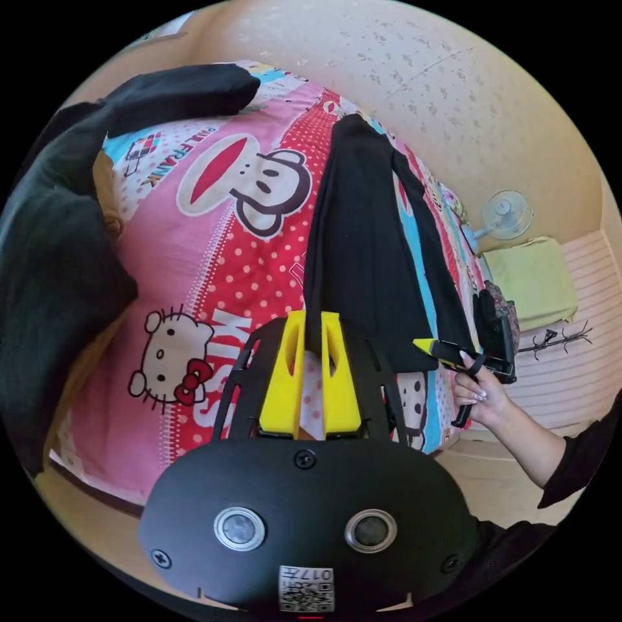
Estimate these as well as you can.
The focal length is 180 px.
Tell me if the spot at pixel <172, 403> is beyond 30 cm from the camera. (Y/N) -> N
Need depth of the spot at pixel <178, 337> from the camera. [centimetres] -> Estimated at 16.5 cm.
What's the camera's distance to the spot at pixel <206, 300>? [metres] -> Looks like 0.190 m.
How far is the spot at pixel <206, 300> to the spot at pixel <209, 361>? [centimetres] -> Looks like 6.9 cm.
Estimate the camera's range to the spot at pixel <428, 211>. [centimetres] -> Its depth is about 67.6 cm.
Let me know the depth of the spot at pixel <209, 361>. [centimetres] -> About 17.6 cm.
